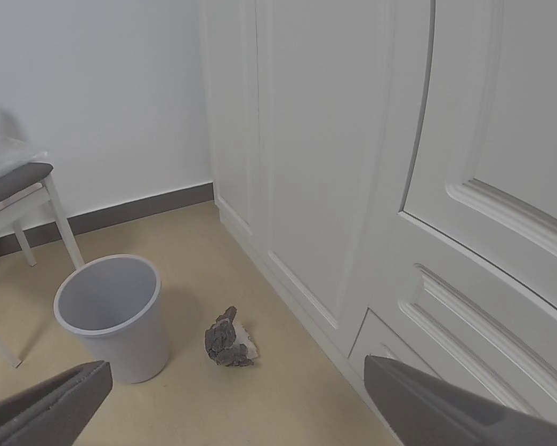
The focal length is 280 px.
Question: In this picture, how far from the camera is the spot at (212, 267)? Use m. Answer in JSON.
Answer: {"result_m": 0.910}

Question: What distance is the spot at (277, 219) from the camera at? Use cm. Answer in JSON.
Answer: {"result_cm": 67.4}

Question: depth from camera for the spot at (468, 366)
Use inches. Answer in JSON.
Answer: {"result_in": 11.5}

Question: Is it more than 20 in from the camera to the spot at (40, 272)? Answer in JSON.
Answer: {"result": true}

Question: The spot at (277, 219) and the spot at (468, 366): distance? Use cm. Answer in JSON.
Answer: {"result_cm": 49.0}

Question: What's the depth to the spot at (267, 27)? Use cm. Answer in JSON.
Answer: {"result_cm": 48.3}

